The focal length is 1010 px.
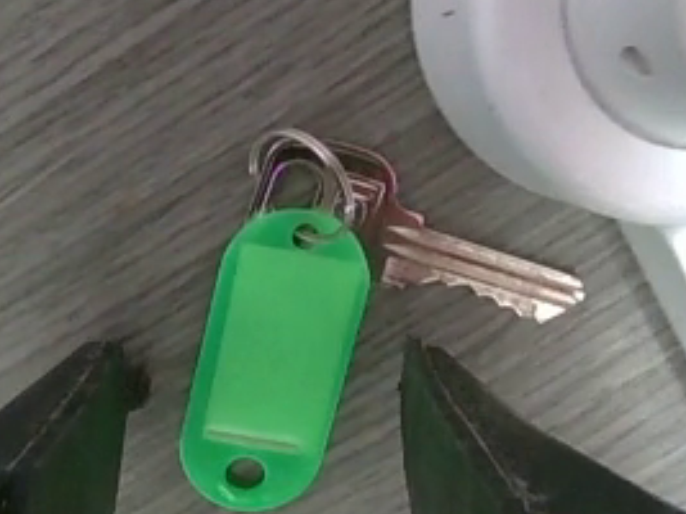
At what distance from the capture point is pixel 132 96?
0.141 metres

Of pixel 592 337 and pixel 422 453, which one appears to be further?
pixel 592 337

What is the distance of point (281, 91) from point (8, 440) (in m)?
0.064

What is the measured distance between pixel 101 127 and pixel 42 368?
3.7cm

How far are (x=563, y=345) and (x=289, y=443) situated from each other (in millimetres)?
45

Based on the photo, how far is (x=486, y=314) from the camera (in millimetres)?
156

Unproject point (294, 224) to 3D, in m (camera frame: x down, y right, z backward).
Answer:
(-0.005, -0.007, -0.145)

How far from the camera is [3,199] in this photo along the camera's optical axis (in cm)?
14.2

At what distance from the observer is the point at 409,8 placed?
143 mm

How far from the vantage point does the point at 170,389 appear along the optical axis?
0.500 feet

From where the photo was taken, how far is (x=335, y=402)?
152mm

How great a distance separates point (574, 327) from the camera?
15.9 cm

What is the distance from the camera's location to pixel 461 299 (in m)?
0.155

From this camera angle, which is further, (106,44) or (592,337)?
(592,337)

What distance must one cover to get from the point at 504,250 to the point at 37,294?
70 mm

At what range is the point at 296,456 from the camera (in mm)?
152

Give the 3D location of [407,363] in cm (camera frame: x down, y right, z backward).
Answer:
(1.6, 0.9, -14.9)

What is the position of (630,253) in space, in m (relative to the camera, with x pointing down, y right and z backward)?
(-0.001, 0.044, -0.157)

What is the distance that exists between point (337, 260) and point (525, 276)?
3.0 cm
